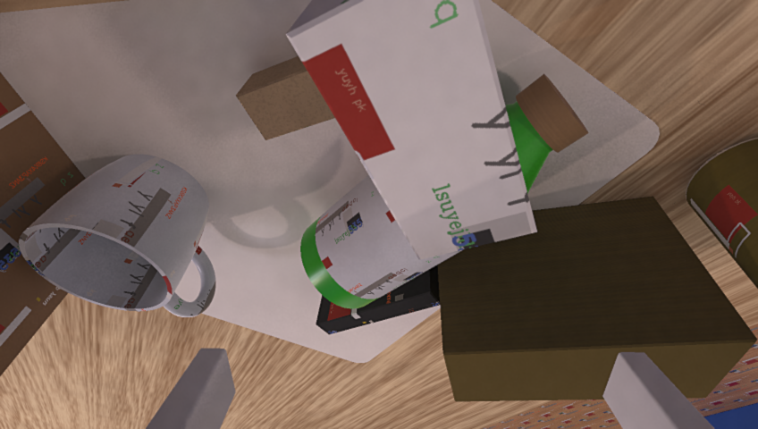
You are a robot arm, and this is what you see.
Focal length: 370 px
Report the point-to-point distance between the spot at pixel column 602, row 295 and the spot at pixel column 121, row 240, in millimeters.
231

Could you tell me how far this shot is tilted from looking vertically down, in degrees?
43

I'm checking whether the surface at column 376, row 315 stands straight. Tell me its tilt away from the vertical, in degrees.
90

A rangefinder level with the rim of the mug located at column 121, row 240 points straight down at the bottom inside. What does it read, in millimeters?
61

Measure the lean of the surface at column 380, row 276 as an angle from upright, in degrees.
88

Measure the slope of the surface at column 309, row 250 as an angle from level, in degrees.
65

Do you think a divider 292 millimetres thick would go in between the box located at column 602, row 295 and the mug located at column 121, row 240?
No.

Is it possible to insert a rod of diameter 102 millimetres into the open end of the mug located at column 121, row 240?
No.

